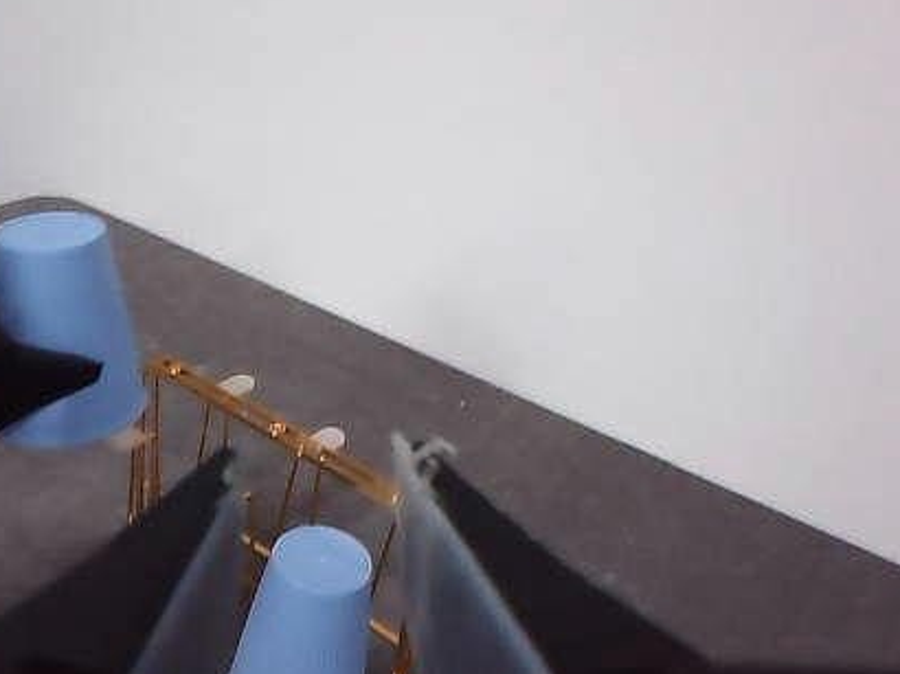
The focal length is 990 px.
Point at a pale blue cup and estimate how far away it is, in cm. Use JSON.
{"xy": [60, 301], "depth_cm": 44.4}
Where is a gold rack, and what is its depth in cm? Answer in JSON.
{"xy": [328, 462], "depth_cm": 58.1}
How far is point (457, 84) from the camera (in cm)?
92.1
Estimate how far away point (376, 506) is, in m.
0.813
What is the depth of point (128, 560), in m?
0.095
